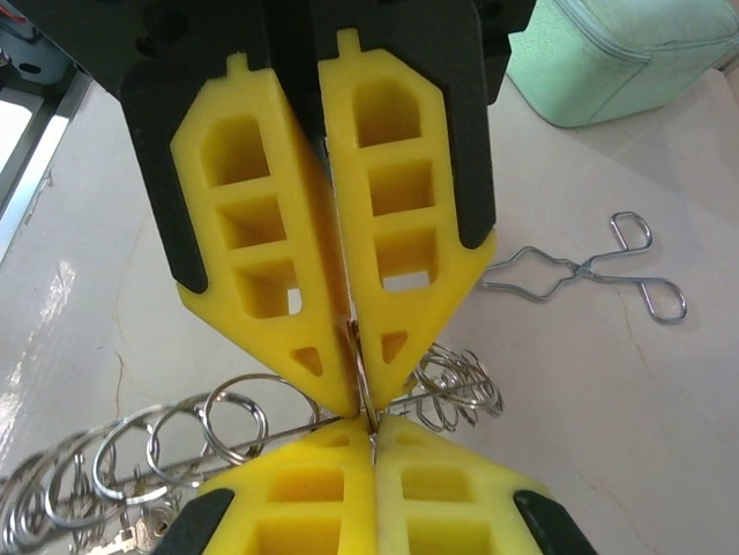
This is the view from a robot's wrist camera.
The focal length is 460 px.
the mint-green pouch left-right offset ... 183 mm to the right.
